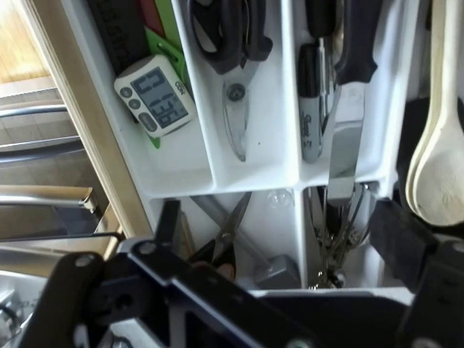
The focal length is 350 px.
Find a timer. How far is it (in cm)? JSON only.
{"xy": [152, 91], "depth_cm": 36.0}
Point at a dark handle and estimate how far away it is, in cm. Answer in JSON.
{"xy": [322, 20], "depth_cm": 29.6}
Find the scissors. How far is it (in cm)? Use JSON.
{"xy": [231, 18], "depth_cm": 29.5}
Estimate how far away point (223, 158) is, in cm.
40.3
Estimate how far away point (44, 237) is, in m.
0.487
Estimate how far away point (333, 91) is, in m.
0.330
